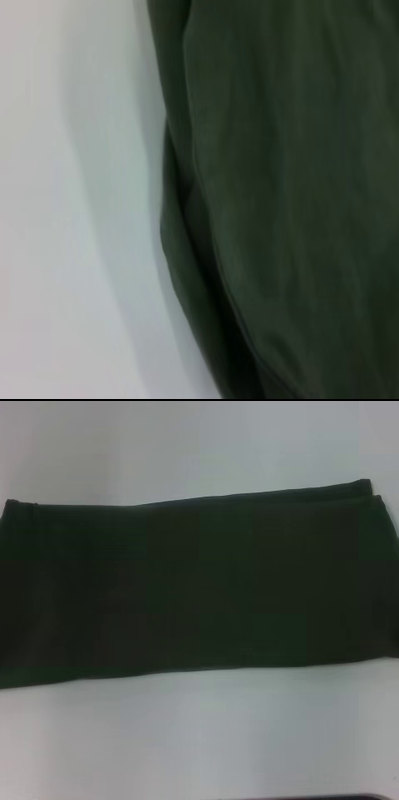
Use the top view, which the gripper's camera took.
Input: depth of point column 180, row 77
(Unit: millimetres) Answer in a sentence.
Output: Relative to the camera, point column 180, row 77 sits at a depth of 173 mm.
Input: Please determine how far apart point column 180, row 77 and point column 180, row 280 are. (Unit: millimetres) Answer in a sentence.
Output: As the crow flies, point column 180, row 77 to point column 180, row 280 is 70 mm.
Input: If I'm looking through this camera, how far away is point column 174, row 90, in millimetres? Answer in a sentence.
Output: From the lens, point column 174, row 90 is about 173 mm away.
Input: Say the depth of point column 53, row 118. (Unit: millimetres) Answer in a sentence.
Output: The estimated depth of point column 53, row 118 from the camera is 161 mm.
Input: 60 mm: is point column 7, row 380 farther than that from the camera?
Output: Yes.
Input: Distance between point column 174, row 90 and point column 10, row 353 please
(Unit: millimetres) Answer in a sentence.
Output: distance from point column 174, row 90 to point column 10, row 353 is roughly 99 mm
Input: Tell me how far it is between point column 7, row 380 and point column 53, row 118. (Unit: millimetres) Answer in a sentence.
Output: Between point column 7, row 380 and point column 53, row 118, the distance is 83 mm.
